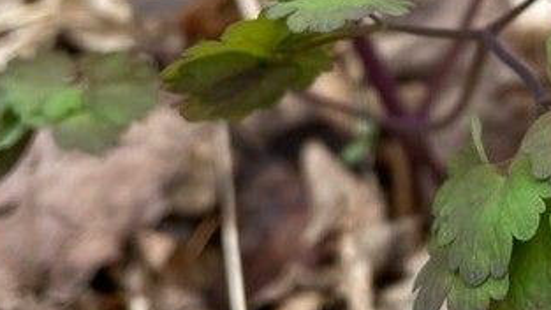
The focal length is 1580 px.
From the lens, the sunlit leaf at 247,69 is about 0.252 metres away.
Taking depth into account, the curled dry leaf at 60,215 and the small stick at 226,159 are 0.035 metres apart.
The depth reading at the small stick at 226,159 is 0.325 metres.
